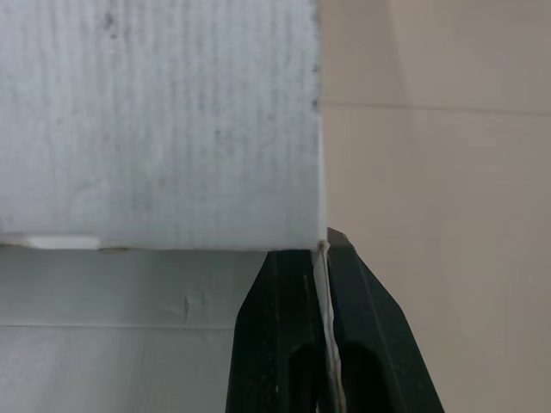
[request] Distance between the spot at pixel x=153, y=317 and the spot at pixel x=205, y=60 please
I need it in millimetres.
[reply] 99
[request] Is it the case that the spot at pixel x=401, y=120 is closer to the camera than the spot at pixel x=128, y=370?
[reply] No
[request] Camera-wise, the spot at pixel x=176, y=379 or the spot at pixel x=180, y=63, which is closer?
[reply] spot at pixel x=180, y=63
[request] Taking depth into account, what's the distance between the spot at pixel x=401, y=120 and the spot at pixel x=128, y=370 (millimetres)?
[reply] 185
